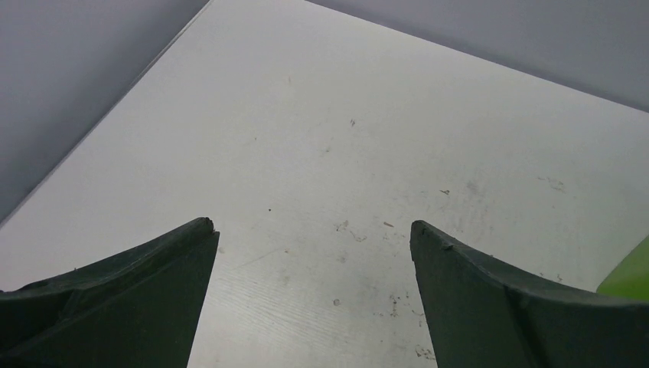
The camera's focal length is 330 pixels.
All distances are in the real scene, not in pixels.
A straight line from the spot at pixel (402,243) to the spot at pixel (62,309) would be 14 inches long.
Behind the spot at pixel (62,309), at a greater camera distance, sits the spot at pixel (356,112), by 16 inches.
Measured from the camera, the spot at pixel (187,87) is 19 inches away.
